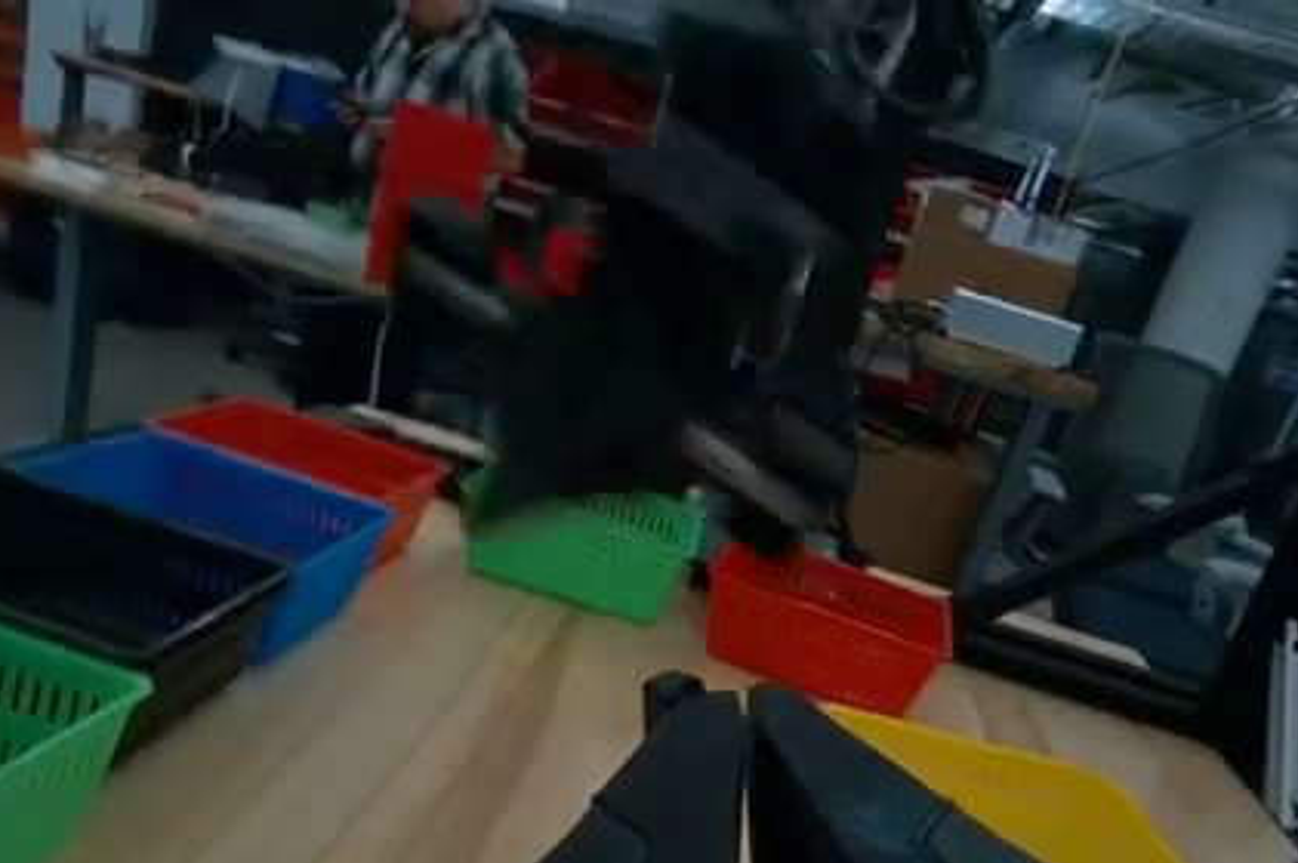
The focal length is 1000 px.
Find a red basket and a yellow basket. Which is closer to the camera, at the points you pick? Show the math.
Red basket: pixel (830, 630), depth ≈ 62.7 cm
Yellow basket: pixel (1065, 815), depth ≈ 48.5 cm
Compare the depths: 48.5 < 62.7
Answer: yellow basket
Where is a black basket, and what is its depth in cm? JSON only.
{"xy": [78, 571], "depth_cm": 45.3}
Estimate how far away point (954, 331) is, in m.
2.33
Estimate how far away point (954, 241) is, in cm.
276.9
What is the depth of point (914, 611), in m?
0.69
